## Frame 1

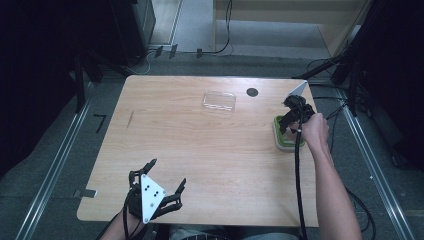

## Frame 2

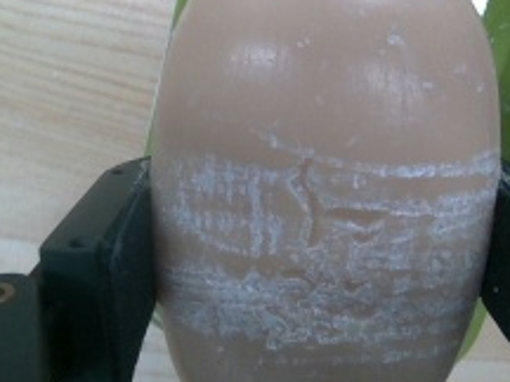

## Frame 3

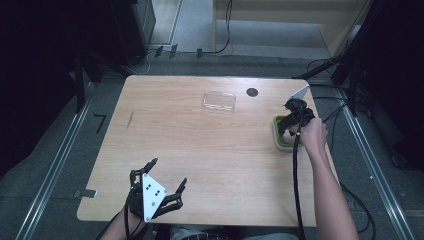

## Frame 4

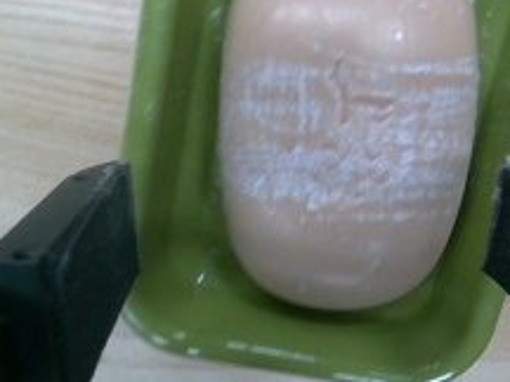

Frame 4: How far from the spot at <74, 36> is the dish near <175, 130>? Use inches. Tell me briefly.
Around 1.7 inches, point to point.

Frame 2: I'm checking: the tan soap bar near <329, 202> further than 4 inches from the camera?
No.

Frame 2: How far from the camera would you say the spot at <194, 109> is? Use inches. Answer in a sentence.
I'd say 2.9 inches.

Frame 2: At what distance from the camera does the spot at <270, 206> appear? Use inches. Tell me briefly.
Close to 2.8 inches.

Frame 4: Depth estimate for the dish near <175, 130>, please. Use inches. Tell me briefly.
Close to 4.6 inches.

